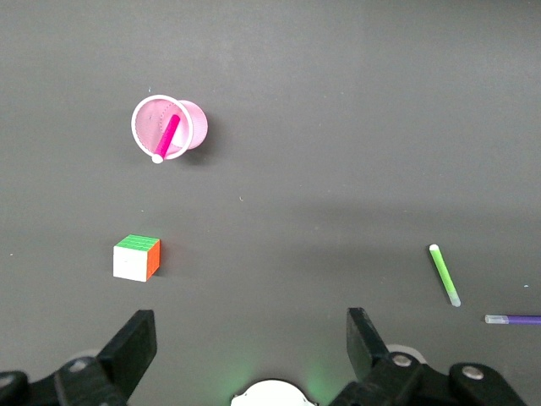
With pixel x increasing to the right, is the image centre's x minus the cube puzzle's x-coordinate positive or negative?
Positive
To push the cube puzzle off the farther of the photo's left and right edges, which side of it do I poke, right or left?
Left
